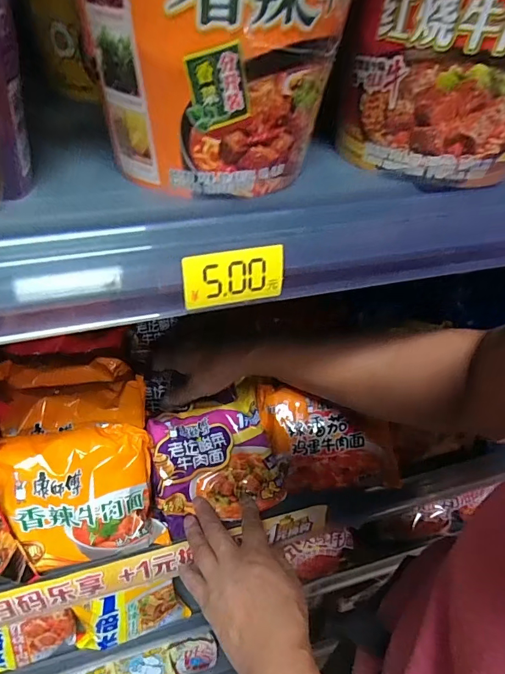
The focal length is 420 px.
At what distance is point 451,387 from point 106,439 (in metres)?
0.314

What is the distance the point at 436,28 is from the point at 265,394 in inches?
13.16

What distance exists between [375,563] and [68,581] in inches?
23.16

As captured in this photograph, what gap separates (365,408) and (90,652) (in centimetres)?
59.2

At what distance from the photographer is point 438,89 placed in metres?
0.223

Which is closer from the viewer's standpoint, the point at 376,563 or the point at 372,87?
the point at 372,87

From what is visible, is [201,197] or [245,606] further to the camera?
[245,606]

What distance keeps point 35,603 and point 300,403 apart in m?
0.345

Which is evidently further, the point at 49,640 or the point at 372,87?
the point at 49,640

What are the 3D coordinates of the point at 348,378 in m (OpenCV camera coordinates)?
(0.085, 0.047, 0.403)

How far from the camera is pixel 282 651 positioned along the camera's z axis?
273 mm

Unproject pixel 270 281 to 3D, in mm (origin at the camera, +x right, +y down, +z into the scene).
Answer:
(7, -22, 219)

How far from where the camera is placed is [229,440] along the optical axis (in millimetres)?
433

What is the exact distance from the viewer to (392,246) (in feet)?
0.801

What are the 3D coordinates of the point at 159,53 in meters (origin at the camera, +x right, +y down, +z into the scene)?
(-0.036, -0.099, 0.173)

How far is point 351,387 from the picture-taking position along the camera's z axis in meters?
0.404

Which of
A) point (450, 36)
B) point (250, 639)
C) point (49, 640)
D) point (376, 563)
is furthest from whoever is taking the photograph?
point (376, 563)

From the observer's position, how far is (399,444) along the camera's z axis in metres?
0.506

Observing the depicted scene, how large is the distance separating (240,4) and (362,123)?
10.6cm

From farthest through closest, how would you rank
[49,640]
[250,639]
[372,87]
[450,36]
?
[49,640] → [250,639] → [372,87] → [450,36]

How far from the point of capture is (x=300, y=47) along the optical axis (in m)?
0.185

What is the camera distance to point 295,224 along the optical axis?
0.219 m

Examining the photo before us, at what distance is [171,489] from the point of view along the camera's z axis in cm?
40.2
